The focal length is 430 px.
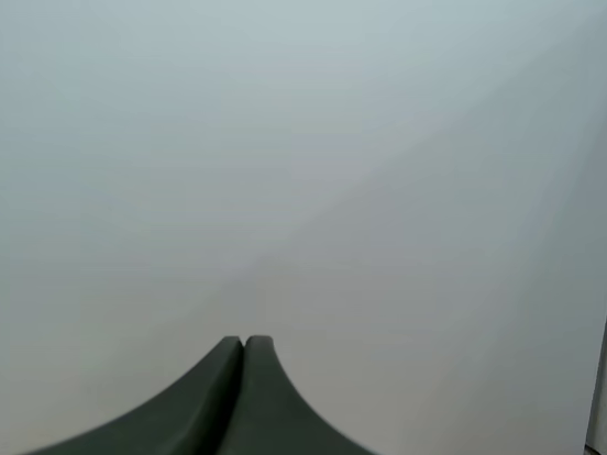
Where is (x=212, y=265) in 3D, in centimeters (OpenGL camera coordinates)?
(-11.0, -4.6, -51.8)

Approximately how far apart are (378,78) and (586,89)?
24.1 cm

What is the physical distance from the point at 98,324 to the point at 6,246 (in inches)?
5.71

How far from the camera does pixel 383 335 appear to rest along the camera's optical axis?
1.766 feet

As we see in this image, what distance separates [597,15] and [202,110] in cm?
45.2

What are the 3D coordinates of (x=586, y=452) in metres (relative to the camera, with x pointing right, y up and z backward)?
(0.382, -0.304, -0.572)

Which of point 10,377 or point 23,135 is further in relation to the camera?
point 10,377

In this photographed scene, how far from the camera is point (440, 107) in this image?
0.494 m

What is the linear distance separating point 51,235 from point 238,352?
1.621ft

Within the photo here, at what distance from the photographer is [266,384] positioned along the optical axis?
0.084 metres

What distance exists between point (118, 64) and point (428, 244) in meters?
0.413

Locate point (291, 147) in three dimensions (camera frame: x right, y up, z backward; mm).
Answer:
(-14, 92, -497)

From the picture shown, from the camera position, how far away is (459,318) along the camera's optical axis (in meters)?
0.537

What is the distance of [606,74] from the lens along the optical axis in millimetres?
495

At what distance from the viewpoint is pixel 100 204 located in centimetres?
50.3

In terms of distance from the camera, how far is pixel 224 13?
46.5 centimetres

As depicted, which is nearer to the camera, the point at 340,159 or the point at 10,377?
the point at 340,159

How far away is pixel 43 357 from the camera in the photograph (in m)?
0.534

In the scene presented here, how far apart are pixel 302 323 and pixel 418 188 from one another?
216mm

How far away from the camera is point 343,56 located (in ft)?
1.573
